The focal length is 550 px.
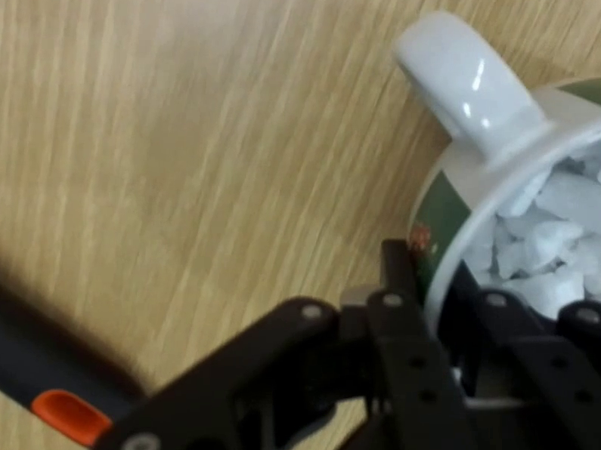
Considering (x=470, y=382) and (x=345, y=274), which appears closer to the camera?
(x=470, y=382)

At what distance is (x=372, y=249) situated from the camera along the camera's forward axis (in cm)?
22.4

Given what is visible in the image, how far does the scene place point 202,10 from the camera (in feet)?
0.646

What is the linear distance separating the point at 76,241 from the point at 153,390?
7.8 cm

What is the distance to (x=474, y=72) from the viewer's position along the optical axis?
0.423 feet

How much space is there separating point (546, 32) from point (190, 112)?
0.430 ft

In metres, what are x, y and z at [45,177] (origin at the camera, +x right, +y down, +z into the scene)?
(-0.102, -0.019, 0.225)

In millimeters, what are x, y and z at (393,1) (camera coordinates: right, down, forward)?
(32, -78, 190)

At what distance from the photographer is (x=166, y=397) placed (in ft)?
0.314

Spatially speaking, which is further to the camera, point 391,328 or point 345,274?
point 345,274

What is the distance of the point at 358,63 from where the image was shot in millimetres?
199

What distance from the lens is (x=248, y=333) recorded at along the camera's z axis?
0.374ft

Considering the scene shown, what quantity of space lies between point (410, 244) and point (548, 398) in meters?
0.076

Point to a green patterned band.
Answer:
(444, 219)

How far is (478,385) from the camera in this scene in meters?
0.124

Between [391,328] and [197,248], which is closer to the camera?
[391,328]

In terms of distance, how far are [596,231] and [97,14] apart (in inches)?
7.25

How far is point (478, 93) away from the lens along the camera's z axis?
0.129m
